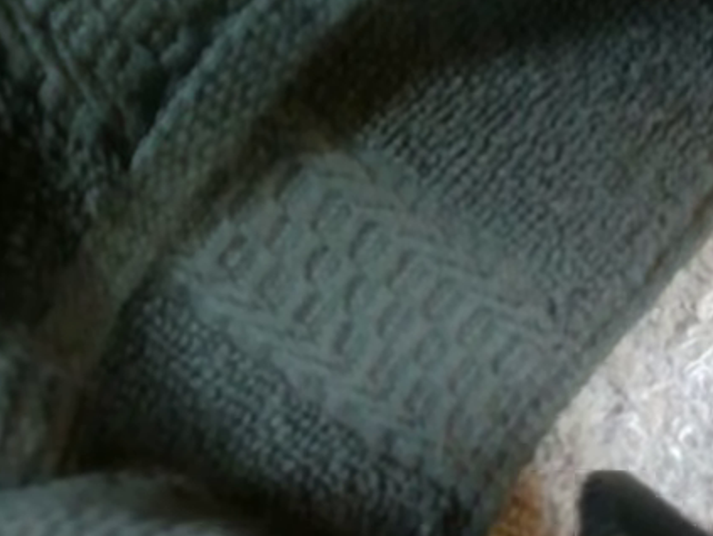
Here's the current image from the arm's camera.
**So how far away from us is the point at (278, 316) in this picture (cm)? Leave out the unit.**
12.1

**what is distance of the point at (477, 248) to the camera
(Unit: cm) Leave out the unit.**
12.6

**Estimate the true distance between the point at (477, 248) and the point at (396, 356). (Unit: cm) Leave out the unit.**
1.7

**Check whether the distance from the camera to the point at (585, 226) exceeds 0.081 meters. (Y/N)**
Y

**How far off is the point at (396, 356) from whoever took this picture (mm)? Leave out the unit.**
123

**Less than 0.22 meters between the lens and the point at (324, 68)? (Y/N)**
Y

